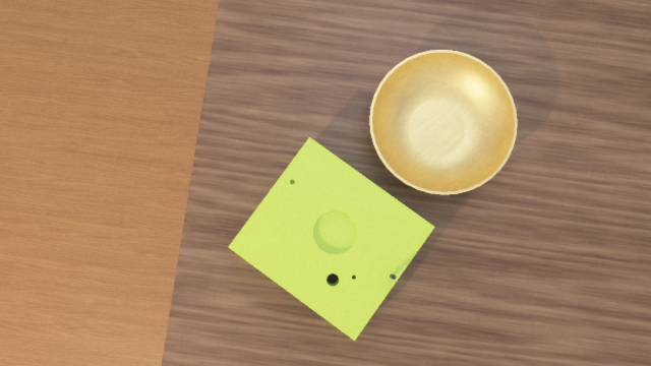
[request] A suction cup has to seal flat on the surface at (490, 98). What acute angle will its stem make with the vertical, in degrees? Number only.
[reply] 49
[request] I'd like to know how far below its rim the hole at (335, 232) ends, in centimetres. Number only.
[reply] 0.5
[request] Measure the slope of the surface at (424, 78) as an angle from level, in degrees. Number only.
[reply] 38
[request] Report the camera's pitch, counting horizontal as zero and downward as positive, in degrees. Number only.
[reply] 84
